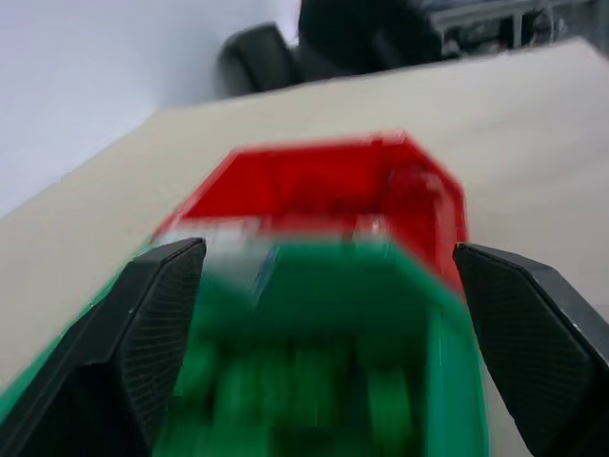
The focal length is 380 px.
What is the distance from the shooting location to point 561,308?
0.063 metres

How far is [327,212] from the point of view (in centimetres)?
28.6

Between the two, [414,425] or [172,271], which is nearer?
[172,271]

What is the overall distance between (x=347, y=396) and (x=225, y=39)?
3.174ft

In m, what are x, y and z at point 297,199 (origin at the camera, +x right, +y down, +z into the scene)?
(-0.005, -0.024, 0.292)

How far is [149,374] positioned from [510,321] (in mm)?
70

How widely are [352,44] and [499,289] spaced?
0.906m

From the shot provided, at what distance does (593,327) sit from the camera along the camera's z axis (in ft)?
0.198

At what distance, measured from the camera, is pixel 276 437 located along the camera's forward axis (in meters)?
0.158

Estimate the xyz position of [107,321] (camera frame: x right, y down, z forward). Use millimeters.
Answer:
(-32, 15, 61)

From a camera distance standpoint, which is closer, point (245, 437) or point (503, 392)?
point (503, 392)

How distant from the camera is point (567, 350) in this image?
61 mm

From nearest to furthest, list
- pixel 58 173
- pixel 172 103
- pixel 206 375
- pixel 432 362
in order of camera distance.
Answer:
pixel 432 362
pixel 206 375
pixel 58 173
pixel 172 103

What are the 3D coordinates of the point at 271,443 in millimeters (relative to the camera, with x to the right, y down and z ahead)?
(-14, 90, 157)

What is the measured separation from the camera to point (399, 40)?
0.852 m

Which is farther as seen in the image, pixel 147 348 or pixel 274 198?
pixel 274 198

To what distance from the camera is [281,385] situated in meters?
0.178

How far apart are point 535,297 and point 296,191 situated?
0.231 meters

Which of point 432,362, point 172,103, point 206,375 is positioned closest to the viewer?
point 432,362

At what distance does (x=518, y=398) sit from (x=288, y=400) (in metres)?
0.119

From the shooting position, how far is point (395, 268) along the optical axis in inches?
5.77

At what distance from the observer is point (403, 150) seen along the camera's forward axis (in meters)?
0.248

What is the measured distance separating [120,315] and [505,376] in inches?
2.97
